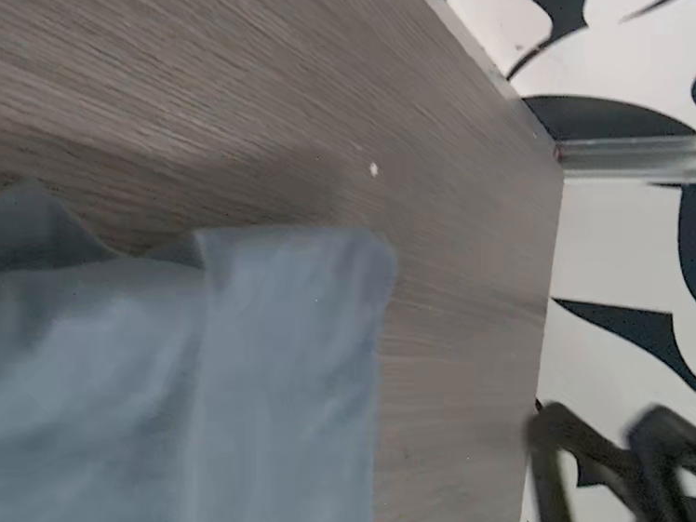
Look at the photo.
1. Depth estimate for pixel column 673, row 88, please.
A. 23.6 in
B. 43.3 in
A.
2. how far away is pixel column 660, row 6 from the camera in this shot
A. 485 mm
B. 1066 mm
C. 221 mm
A.
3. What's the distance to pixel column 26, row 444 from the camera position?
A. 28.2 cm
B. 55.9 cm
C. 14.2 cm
C.
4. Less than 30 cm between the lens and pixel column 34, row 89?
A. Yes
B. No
A.
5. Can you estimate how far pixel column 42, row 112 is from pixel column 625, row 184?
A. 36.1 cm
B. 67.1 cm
B.
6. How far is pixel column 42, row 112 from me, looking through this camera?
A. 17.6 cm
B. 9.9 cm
A.
